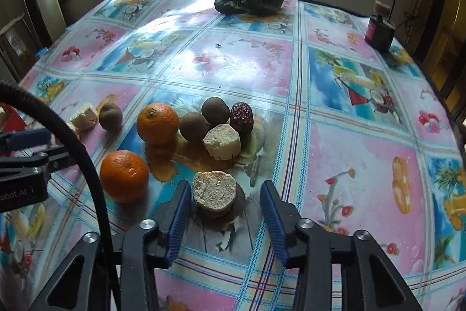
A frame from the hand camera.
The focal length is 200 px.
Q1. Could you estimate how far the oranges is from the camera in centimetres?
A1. 10.7 centimeters.

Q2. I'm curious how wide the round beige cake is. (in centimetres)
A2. 2.6 centimeters.

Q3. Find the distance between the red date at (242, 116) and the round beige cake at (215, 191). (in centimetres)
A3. 6.0 centimeters.

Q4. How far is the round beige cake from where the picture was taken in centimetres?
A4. 11.5 centimeters.

